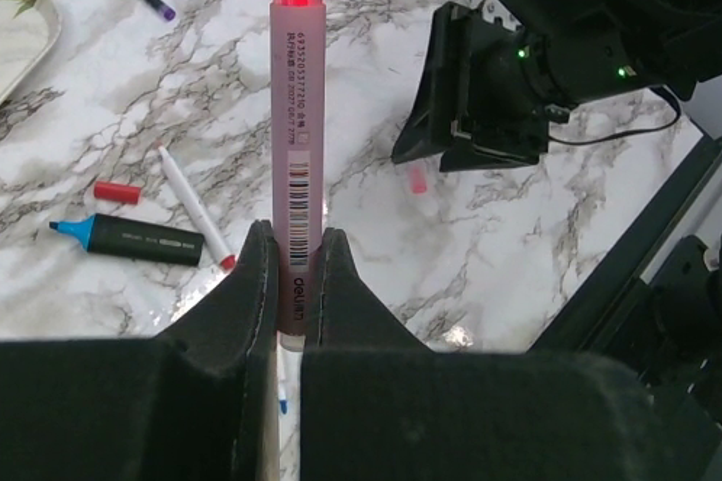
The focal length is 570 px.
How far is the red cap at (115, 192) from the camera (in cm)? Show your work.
Real size ≈ 3.2 cm
Endpoints: (92, 189), (140, 196)
Apparent size = √((140 - 92)² + (196 - 189)²) = 49 px
Depth = focal length × real size / apparent size = 570 × 3.2 / 49 = 37.2 cm
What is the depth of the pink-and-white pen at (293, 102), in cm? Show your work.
Real size ≈ 1.1 cm
Endpoints: (271, 102), (324, 102)
Apparent size = 324 - 271 = 53 px
Depth = focal length × real size / apparent size = 570 × 1.1 / 53 = 11.8 cm
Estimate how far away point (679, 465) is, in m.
0.442
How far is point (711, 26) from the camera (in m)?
0.244
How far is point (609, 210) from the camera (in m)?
0.546
